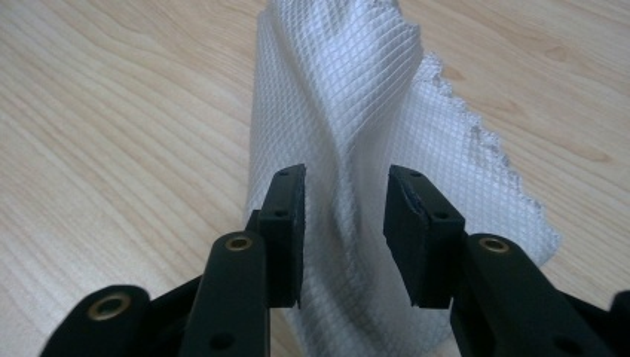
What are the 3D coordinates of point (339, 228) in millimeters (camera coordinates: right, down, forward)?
(8, 15, 99)

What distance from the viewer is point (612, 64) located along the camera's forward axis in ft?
0.643

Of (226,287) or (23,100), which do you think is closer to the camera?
(226,287)

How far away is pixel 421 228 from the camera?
0.249 ft

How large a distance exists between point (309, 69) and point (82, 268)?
115 millimetres

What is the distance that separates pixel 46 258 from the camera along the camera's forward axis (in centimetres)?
12.4

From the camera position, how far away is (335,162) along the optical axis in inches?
4.21

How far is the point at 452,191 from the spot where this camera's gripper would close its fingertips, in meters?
0.059

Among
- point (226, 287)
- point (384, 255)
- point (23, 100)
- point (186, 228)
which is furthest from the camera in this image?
point (23, 100)

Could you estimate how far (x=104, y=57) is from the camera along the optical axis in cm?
17.1

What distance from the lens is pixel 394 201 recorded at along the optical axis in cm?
9.2

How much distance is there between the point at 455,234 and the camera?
0.072 meters

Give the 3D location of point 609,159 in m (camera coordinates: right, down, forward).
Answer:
(0.152, -0.010, 0.164)

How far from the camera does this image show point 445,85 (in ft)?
0.574

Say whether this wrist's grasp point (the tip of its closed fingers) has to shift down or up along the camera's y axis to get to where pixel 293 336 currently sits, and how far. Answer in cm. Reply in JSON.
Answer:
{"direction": "down", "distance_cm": 4.5}

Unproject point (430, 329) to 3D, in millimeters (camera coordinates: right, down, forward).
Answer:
(35, 45, 97)

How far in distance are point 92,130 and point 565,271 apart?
0.221 m

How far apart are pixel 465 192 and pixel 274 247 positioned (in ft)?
0.333

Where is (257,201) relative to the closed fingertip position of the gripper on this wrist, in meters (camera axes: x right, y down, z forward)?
(-0.031, 0.001, 0.013)

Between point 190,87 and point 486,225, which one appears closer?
point 486,225

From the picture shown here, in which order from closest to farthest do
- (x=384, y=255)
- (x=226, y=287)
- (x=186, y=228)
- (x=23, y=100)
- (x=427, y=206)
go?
(x=226, y=287) → (x=427, y=206) → (x=384, y=255) → (x=186, y=228) → (x=23, y=100)

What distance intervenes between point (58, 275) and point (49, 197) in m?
0.035

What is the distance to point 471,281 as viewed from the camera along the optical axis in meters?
0.063

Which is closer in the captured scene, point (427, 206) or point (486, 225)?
point (427, 206)

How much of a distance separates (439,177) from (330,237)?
0.069 m

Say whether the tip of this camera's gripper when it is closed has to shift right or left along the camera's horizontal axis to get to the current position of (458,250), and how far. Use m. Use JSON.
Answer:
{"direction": "right", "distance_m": 0.024}

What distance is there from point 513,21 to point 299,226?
0.215 metres
